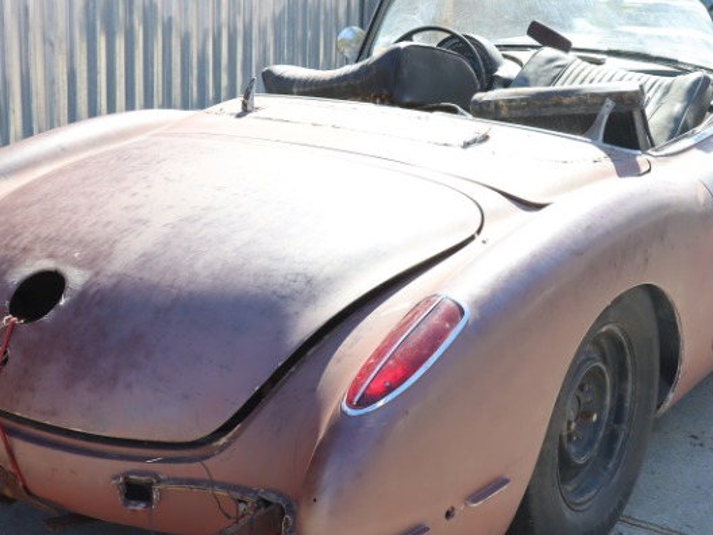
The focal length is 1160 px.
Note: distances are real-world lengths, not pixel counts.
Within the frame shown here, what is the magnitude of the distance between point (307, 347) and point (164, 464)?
1.22 feet

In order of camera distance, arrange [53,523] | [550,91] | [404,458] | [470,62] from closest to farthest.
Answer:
[404,458] → [53,523] → [550,91] → [470,62]

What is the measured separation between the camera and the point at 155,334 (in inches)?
96.8

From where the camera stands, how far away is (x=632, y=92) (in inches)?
128

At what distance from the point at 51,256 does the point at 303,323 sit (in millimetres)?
691

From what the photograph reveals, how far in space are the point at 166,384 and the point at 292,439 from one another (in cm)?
30

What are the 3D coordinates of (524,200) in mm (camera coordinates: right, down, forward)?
(415, -165, 2864)

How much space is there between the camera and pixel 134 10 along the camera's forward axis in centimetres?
659

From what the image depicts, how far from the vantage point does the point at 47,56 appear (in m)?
6.16

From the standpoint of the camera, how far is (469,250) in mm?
2616

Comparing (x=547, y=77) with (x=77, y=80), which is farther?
(x=77, y=80)

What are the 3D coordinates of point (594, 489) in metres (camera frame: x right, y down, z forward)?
(0.61, 0.56, 2.95)

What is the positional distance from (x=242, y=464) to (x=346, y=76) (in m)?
1.89

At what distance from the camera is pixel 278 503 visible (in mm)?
2272

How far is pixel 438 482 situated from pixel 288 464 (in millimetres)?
295

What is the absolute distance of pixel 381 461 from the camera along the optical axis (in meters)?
2.17

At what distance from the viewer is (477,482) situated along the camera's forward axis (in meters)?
2.34

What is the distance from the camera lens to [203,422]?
2356mm

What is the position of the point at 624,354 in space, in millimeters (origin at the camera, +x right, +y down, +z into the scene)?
(690, 224, 2986)

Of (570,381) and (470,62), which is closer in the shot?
(570,381)

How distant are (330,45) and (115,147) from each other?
498 centimetres

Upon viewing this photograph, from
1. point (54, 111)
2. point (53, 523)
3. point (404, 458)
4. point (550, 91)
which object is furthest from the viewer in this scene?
point (54, 111)
